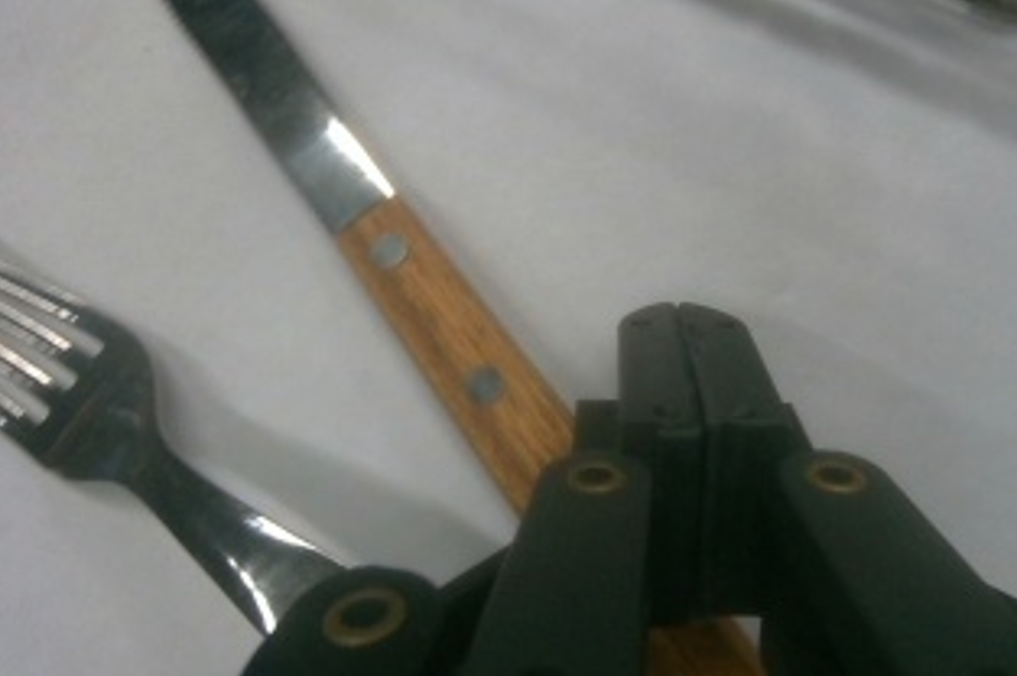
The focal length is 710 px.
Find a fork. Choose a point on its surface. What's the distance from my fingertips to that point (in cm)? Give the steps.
Where the fingertips would meet: at (668, 353), depth ≈ 11.2 cm
Fork: at (73, 394), depth ≈ 11.5 cm
Forward = object depth − fingertip depth = 11.5 − 11.2 = 0.3 cm
Right of the fingertips ≈ -9.7 cm
Down from the fingertips ≈ 0.7 cm
Distance = √(forward² + right² + down²) = √(0.3² + (-9.7)² + 0.7²) = 9.7 cm
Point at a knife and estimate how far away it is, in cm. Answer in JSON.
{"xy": [414, 297], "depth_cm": 11.9}
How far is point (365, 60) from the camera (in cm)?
13.6
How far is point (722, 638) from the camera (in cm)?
8.3
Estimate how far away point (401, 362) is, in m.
0.118
